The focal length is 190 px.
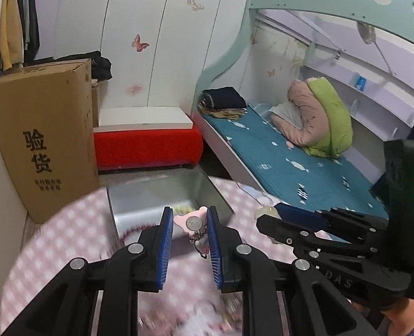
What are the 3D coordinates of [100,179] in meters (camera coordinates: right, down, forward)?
(-0.744, 0.086, 1.214)

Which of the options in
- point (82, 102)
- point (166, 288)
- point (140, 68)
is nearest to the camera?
point (166, 288)

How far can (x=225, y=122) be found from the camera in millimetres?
1373

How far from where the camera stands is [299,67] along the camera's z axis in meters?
1.73

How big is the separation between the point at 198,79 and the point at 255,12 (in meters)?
0.79

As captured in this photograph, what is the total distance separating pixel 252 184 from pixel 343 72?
58.28 inches

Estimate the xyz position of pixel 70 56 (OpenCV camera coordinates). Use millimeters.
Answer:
(-795, -664, 792)

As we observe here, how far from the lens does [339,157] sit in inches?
57.66

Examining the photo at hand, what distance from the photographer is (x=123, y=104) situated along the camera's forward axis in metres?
1.33

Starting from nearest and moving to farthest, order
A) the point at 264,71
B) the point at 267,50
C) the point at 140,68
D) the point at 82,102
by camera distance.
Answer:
1. the point at 82,102
2. the point at 140,68
3. the point at 267,50
4. the point at 264,71

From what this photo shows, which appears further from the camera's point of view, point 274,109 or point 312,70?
point 312,70

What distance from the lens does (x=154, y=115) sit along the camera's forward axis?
1.32 m

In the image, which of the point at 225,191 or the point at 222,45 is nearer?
the point at 225,191

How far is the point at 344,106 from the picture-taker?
1248 mm

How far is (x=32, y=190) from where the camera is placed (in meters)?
0.67

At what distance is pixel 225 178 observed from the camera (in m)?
1.55

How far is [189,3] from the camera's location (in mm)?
1017

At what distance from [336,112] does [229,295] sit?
1.51 metres

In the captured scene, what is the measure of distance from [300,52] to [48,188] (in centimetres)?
236.8

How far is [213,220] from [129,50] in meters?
1.41

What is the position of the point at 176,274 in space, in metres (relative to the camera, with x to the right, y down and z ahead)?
(-0.037, 0.138, 0.222)

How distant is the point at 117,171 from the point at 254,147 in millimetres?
975

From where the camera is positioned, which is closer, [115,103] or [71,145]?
[71,145]
